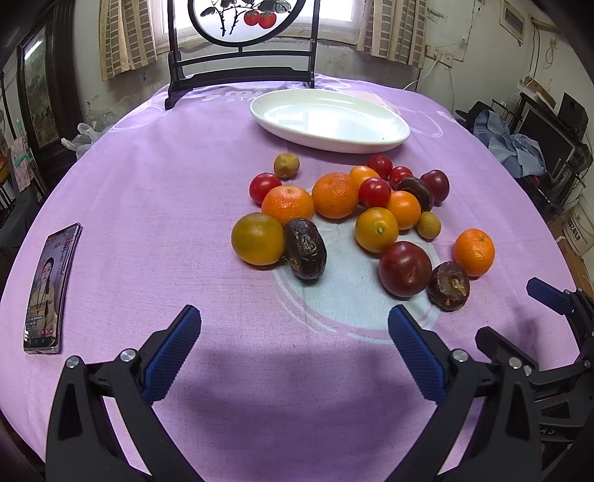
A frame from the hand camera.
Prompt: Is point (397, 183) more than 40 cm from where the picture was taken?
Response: no

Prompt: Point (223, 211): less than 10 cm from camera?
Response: no

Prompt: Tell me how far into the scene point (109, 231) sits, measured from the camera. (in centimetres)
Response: 18.4 cm

